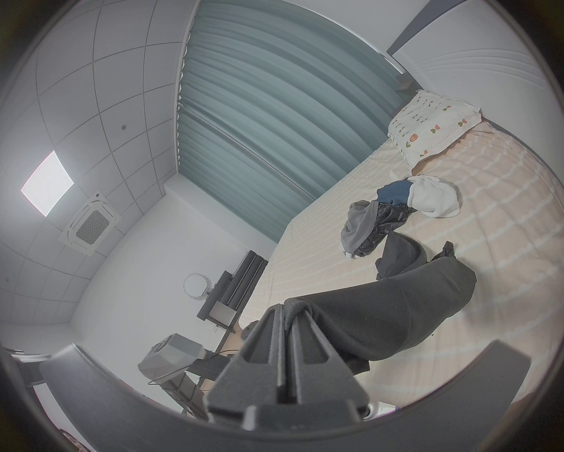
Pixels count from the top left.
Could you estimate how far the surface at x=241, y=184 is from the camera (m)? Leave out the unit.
2.50
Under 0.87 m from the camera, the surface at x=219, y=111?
No.
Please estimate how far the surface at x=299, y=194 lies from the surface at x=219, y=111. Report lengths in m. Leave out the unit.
1.57
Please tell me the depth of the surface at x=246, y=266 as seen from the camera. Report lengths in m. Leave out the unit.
3.00
